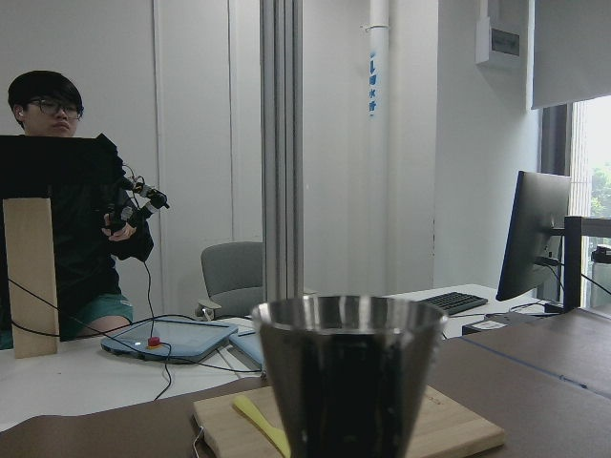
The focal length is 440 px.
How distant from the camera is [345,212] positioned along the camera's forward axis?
3083 mm

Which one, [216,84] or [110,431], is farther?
[216,84]

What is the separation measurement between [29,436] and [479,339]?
79.1 centimetres

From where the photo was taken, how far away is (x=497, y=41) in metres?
2.636

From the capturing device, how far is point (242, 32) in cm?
262.7

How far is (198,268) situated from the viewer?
8.580ft

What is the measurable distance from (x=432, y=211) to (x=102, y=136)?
188.5 cm

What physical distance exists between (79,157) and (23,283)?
341mm

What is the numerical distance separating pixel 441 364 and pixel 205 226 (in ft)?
6.672

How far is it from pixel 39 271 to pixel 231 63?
73.80 inches

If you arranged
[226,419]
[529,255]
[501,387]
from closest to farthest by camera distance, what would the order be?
[226,419], [501,387], [529,255]

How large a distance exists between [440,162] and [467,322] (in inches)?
54.31

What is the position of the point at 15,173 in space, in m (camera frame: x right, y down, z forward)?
(-0.697, -0.140, 1.062)

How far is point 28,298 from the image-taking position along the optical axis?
109.9cm

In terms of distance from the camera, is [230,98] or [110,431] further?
[230,98]

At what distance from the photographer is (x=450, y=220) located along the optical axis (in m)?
2.602

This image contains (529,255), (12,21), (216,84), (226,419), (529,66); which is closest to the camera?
(226,419)

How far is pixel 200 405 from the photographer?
0.600m

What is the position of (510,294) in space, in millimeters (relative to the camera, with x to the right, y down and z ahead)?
(513, 158, 1116)

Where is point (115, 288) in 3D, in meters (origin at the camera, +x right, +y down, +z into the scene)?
(-0.656, 0.198, 1.533)

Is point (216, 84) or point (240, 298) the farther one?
point (216, 84)

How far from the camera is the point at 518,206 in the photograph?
1.043m

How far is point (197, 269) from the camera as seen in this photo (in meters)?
2.613
